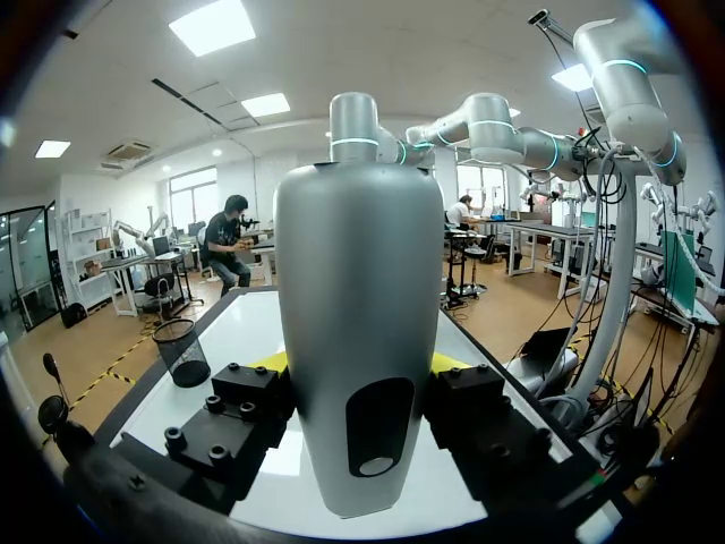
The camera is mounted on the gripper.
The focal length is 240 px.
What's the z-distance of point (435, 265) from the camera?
7.5 cm
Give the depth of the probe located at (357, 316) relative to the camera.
6.7 cm
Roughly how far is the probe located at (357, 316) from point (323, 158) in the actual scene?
551.2 cm
